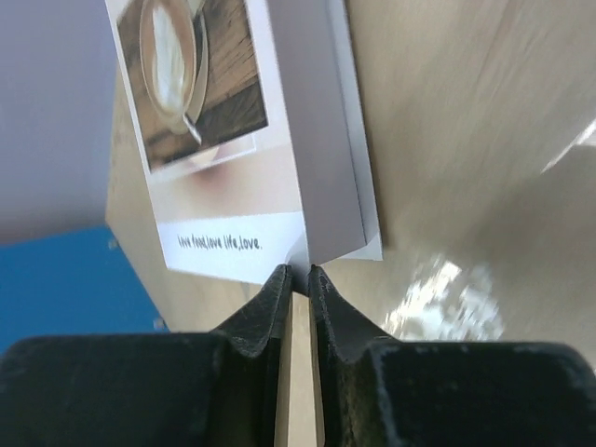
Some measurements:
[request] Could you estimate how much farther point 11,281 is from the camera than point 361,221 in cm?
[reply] about 19.5 centimetres
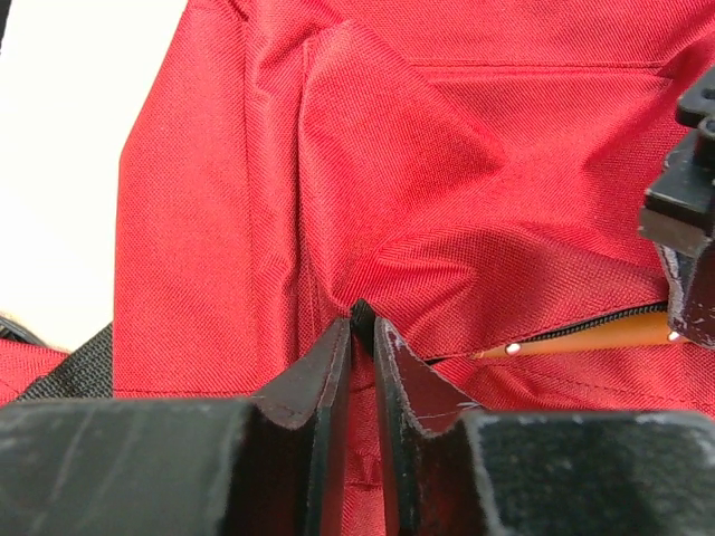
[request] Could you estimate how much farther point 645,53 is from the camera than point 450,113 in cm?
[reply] about 3.0 centimetres
